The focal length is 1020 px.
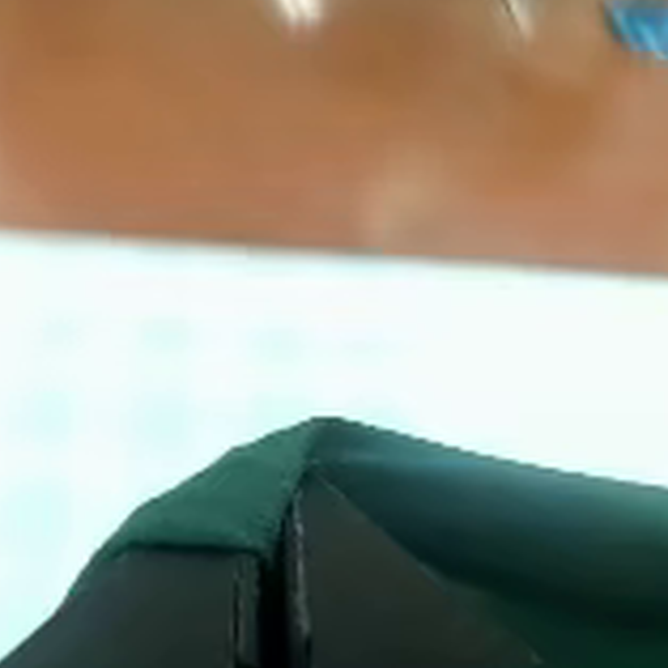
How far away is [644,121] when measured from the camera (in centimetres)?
99.1

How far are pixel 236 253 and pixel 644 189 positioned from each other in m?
0.39

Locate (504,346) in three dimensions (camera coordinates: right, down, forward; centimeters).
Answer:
(12.8, 1.0, 77.6)

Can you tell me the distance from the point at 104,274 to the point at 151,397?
0.12 meters

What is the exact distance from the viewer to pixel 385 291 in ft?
2.58

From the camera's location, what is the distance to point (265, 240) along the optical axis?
795 millimetres

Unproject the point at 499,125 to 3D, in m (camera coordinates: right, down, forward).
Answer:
(0.151, -0.191, 0.944)

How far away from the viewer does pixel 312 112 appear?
0.90m

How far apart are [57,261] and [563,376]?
1.255 ft

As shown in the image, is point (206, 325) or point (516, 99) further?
point (516, 99)

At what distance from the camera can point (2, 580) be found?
1.872ft

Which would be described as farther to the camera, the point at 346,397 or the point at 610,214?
the point at 610,214

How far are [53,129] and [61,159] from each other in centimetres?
3.7

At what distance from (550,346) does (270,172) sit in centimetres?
26.7

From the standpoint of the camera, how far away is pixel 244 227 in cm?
79.9

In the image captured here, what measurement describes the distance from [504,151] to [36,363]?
46.6 cm

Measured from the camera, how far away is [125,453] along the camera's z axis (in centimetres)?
64.7

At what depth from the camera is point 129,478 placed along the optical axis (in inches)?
25.00

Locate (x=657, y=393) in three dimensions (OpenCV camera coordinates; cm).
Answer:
(24.1, 4.5, 77.7)

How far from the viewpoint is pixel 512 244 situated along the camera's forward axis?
0.85 m

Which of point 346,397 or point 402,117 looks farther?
point 402,117
